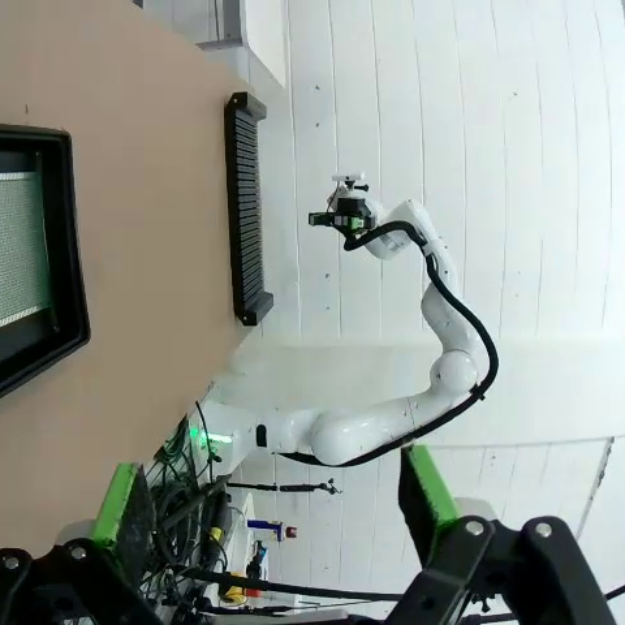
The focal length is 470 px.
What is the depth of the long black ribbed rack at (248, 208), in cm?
96.8
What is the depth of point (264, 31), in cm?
122.9
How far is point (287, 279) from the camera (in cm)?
222.8
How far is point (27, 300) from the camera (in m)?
0.355
